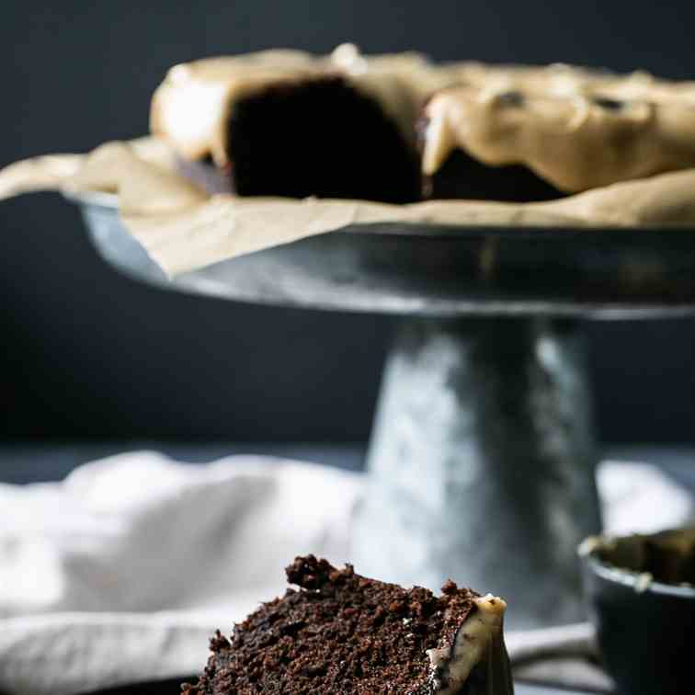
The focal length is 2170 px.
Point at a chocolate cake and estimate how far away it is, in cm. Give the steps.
Position in the image: (361, 641)
Edges: (212, 643), (502, 638)
Size in the image = sqrt((502 - 212)**2 + (643 - 638)**2) = 290 px
True size ~ 7.1 cm
Distance = focal length * true size / size in the image = 2170 * 7.1 / 290 = 53.1 cm
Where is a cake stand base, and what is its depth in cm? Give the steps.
Position in the image: (483, 463)
Edges: (480, 320), (516, 626)
Size in the image = sqrt((516 - 480)**2 + (626 - 320)**2) = 308 px
True size ~ 10.5 cm
Distance = focal length * true size / size in the image = 2170 * 10.5 / 308 = 74.0 cm
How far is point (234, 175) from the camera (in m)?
0.695
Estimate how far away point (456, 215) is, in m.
0.635
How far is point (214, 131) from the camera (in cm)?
69.6
